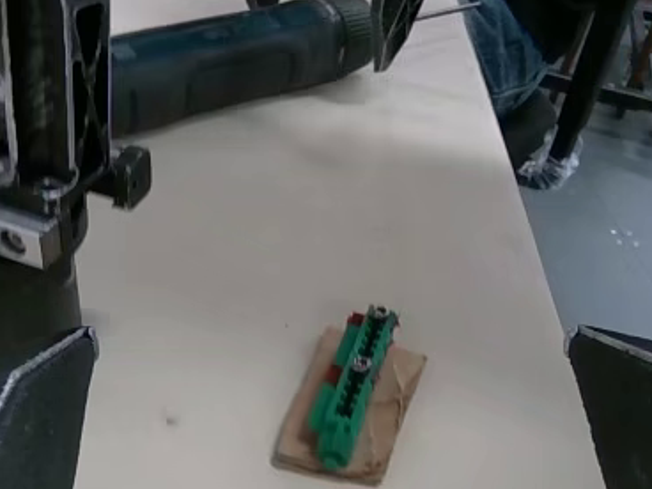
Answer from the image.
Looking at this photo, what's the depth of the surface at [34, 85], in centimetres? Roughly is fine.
That's 13 centimetres.
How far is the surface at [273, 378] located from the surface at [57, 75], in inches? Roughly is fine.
It's about 4 inches.
